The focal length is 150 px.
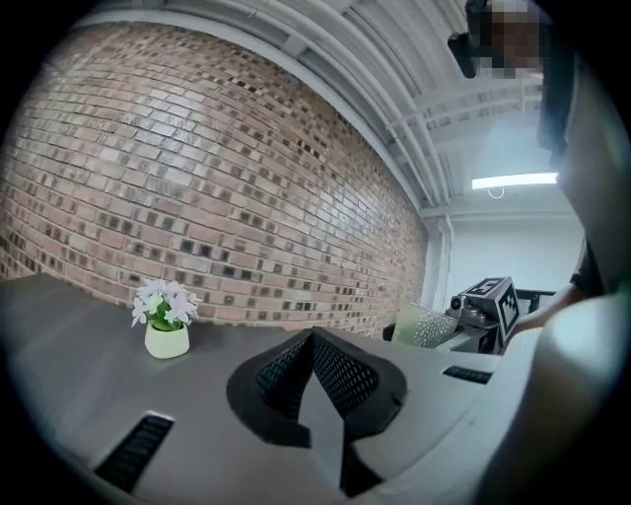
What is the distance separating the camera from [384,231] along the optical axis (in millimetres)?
1379

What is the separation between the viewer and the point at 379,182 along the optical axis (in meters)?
1.33

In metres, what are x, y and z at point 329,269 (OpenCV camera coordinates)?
(0.093, 0.120, 0.933)

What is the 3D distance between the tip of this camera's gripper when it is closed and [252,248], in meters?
0.61

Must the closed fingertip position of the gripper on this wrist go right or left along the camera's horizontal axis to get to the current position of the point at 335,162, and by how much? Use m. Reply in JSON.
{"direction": "right", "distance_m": 0.137}

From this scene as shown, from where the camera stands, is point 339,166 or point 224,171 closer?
point 224,171

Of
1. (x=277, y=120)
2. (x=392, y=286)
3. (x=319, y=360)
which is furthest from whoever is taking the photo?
(x=392, y=286)

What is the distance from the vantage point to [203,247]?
1.679 ft

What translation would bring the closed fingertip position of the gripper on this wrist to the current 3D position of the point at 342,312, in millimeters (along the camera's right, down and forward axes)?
(192, 394, 916)

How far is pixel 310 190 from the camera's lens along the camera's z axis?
822 mm

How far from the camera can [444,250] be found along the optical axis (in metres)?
2.28

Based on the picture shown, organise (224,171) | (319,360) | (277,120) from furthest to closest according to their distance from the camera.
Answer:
(277,120) → (224,171) → (319,360)

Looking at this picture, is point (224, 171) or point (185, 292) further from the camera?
point (224, 171)

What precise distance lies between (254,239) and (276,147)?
0.50 metres

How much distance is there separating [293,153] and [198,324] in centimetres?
95.5

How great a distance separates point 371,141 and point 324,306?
5.214 ft

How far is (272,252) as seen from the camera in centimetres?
69.8

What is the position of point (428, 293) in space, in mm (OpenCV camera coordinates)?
(2251, 849, 2479)

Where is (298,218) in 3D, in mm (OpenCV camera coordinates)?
(-90, -173, 780)

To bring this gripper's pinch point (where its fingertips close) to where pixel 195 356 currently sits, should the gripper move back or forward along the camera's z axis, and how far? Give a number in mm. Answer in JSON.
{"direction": "forward", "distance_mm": 192}

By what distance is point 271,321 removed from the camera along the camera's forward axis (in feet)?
2.29

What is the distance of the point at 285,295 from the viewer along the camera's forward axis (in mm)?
745

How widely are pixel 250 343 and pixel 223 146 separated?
83.9 centimetres

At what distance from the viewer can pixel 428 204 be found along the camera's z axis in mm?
2210

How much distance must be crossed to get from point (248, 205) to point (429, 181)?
223.9cm

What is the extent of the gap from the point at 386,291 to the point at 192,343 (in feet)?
5.31

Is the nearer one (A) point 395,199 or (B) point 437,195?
(A) point 395,199
